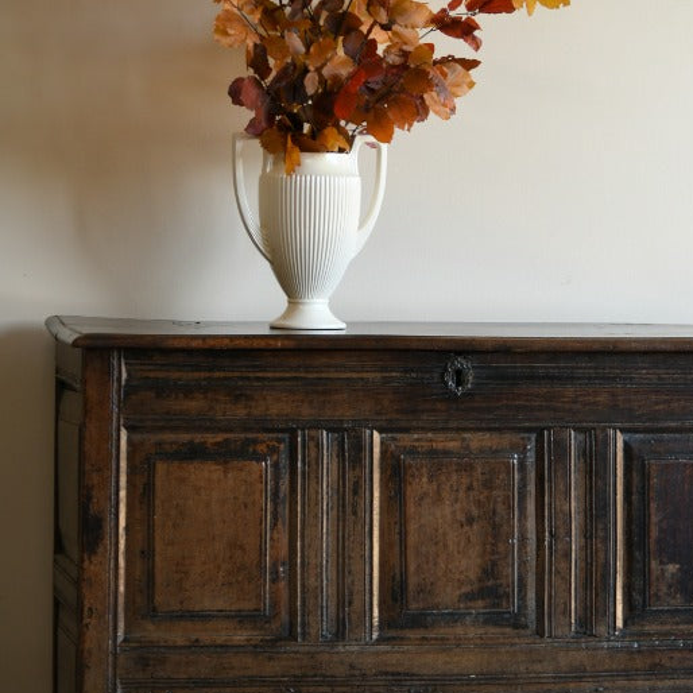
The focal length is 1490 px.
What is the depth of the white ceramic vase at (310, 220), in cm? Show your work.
Edge pixels: (309, 153), (309, 332)
Real size ≈ 31.3 cm
Size in the image = 332 - 153 = 179 px
Depth = focal length * real size / size in the image = 1490 * 31.3 / 179 = 260.5 cm
